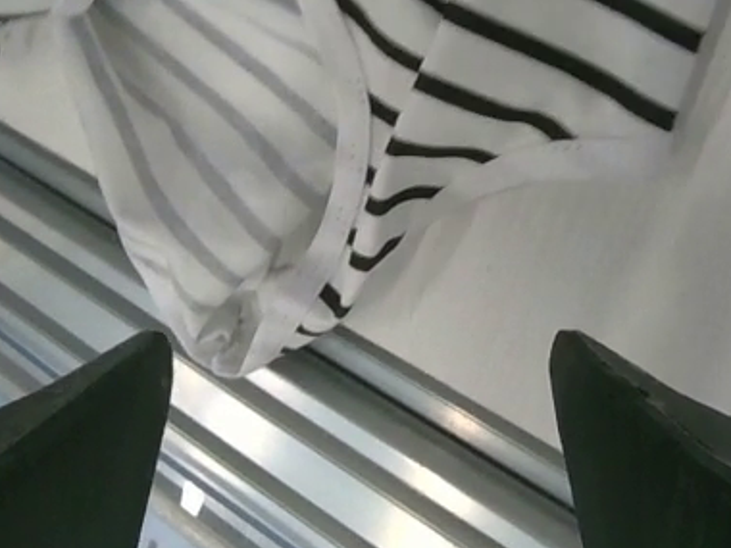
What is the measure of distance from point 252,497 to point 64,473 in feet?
0.66

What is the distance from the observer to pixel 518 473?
23.6cm

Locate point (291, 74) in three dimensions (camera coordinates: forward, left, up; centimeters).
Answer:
(23.9, 2.4, 6.4)

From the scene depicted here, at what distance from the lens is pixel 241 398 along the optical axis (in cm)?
28.1

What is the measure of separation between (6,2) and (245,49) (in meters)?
0.07

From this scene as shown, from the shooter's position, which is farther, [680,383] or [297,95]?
[297,95]

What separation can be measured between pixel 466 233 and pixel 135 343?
0.12 m

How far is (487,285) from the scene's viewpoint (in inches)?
8.83

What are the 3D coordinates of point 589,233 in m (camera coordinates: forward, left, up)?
(0.206, -0.062, 0.011)

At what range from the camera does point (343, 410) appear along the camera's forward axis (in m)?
0.26

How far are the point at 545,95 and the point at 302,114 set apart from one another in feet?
0.28

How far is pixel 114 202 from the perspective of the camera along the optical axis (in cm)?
24.5

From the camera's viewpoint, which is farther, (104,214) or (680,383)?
(104,214)

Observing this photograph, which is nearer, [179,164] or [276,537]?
[179,164]

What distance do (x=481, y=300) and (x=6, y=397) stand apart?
23.3 cm

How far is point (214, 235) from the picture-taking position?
23.7cm

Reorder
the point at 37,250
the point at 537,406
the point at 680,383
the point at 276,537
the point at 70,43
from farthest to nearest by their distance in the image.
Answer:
the point at 37,250 → the point at 276,537 → the point at 70,43 → the point at 537,406 → the point at 680,383

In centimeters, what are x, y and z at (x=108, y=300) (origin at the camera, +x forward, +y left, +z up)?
(30.4, 10.3, -1.1)

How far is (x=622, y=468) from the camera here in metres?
0.11

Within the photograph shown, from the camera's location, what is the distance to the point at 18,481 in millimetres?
85

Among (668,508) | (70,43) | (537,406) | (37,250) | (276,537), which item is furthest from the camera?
(37,250)

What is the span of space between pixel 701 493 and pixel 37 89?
0.942 ft

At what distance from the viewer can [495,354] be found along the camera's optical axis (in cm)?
22.8
